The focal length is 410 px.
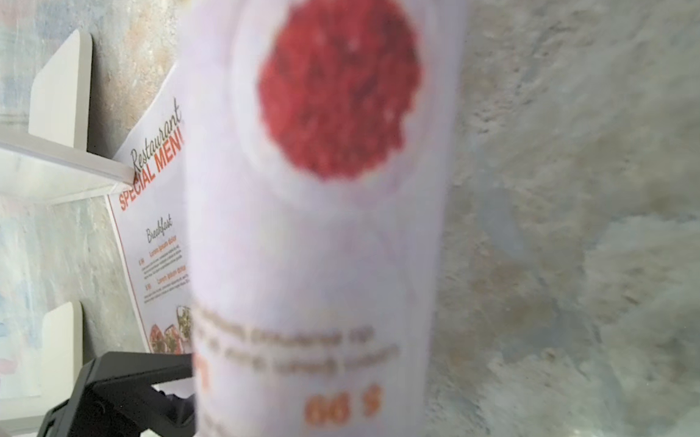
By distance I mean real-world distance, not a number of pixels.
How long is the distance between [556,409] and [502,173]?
63 mm

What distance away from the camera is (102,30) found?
0.269 meters

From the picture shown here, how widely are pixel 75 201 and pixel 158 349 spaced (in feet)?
0.561

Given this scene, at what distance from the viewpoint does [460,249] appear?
0.129 metres

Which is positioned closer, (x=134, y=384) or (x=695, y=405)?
(x=695, y=405)

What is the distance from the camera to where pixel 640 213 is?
10.1cm

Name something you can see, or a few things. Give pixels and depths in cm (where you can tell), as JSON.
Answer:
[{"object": "bottom menu", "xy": [157, 213], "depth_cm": 25.3}, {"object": "top menu", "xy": [322, 272]}]

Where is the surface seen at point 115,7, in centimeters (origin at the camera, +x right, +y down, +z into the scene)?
(-15.0, -12.6, 25.0)

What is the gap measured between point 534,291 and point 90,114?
32.8 centimetres

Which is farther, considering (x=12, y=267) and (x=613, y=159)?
(x=12, y=267)

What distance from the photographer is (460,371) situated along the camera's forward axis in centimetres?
13.5

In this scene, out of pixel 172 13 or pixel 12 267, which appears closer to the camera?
pixel 172 13

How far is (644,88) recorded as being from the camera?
0.319 ft

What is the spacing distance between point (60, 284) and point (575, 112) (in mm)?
504

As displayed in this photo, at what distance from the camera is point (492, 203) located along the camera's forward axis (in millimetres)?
121

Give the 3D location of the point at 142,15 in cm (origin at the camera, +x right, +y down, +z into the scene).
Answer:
(-12.2, -11.0, 23.0)

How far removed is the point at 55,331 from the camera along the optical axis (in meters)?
0.424

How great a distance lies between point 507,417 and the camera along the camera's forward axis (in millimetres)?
127
